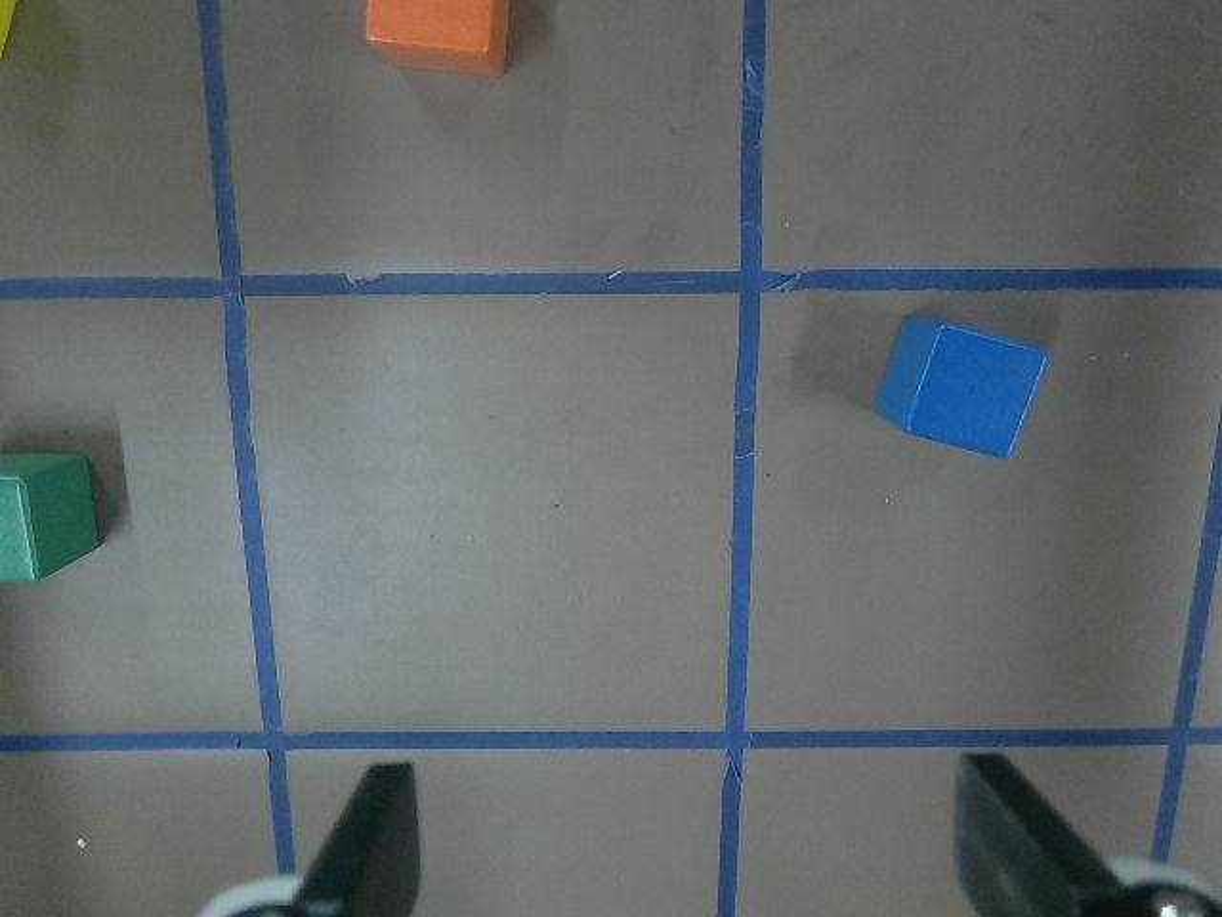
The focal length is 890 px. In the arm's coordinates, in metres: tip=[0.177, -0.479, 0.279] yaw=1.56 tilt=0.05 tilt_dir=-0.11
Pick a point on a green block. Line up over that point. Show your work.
Green block: at (48, 524)
Going straight down, the gripper lands at: (642, 484)
Error right in the picture ≈ -0.275 m
Error up in the picture ≈ -0.005 m
Picture right, in the arm's axes = (cos(yaw), sin(yaw)) = (cos(1.56), sin(1.56)) = (0.011, 1.000)
Picture up, in the arm's axes = (-sin(yaw), cos(yaw)) = (-1.000, 0.011)
Move = error right × picture right + error up × picture up = -0.275 × (0.011, 1.000) + (-0.005) × (-1.000, 0.011) = (0.002, -0.275) m
Target = tip + move = (0.177, -0.479) + (0.002, -0.275) = (0.179, -0.754) m
Length of the move = √(0.002² + (-0.275)²) = 0.275 m
Lined up to begin with (within 0.02 m)? 0.275 ≥ 0.02, so no
